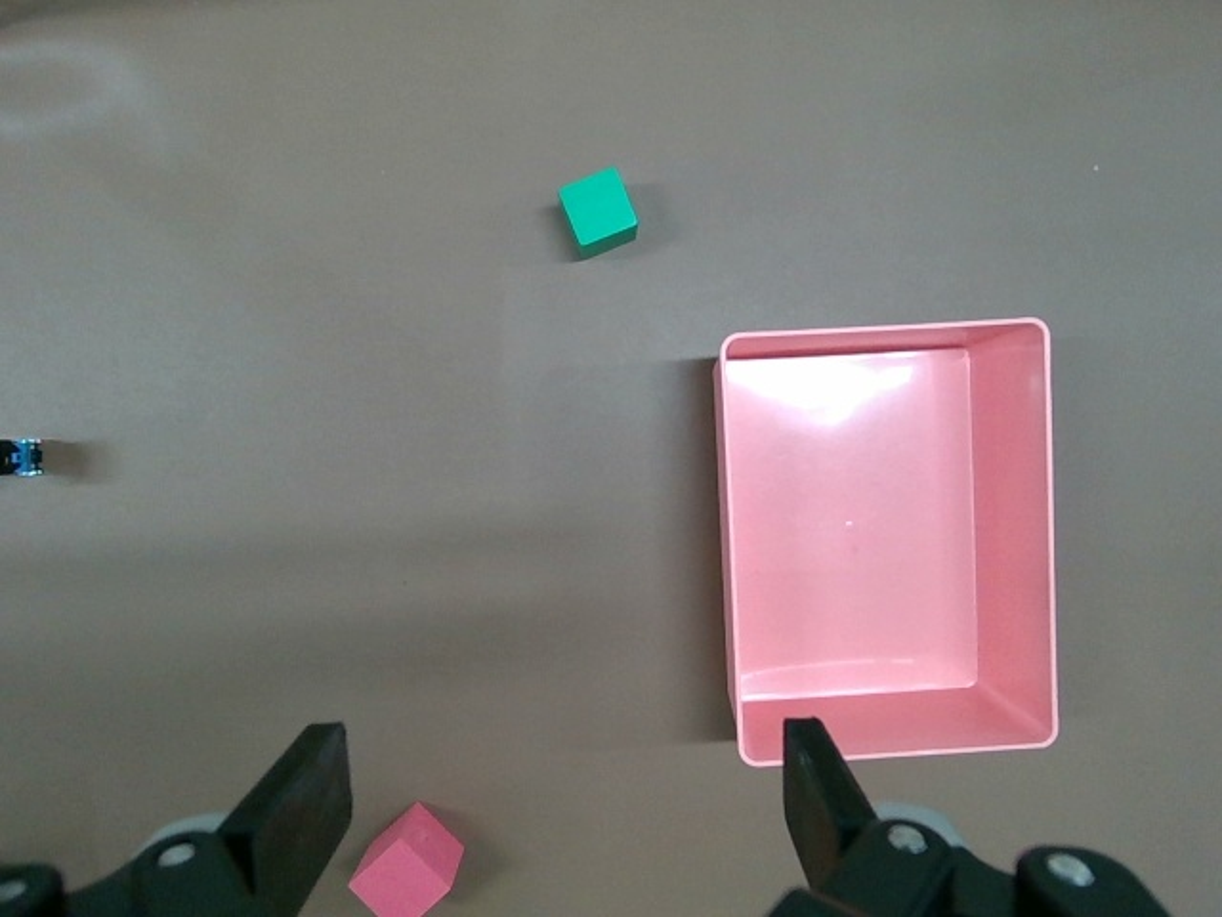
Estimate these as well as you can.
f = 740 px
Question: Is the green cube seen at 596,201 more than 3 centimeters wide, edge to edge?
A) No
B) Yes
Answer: B) Yes

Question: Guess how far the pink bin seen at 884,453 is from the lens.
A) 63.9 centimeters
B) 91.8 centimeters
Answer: A) 63.9 centimeters

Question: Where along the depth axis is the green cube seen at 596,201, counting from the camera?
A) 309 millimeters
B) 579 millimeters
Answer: B) 579 millimeters

